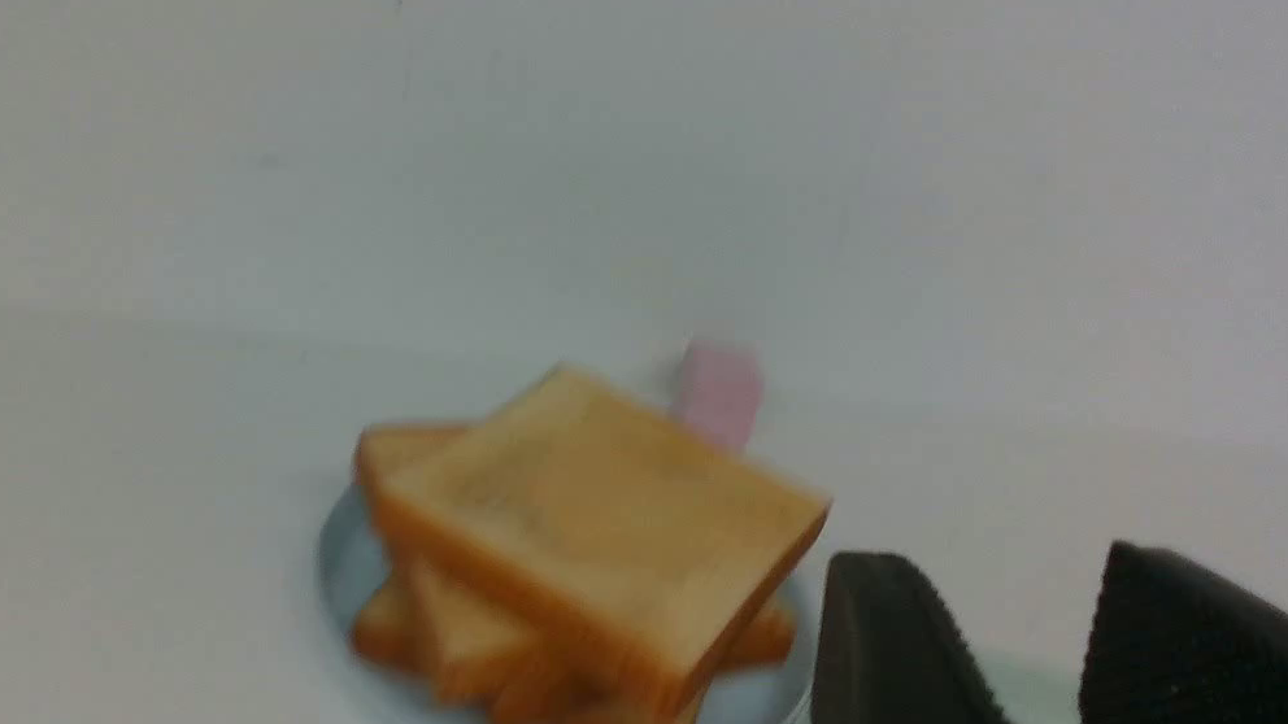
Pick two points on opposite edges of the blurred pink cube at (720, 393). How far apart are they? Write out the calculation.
Real span ≈ 4.5 cm
Edge pixels: (672, 381), (761, 404)
Span in the image = √((761 − 672)² + (404 − 381)²) = 92 px
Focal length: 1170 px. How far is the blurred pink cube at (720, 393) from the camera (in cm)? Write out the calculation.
Depth = focal length × real span / span in the image = 1170 × 4.5 / 92 = 57.2 cm
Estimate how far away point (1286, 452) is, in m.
0.664
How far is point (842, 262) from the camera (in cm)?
60.4
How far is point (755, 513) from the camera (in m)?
0.382
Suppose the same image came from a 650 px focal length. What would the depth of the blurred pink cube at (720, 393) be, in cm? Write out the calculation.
Depth = focal length × real span / span in the image = 650 × 4.5 / 92 = 31.8 cm
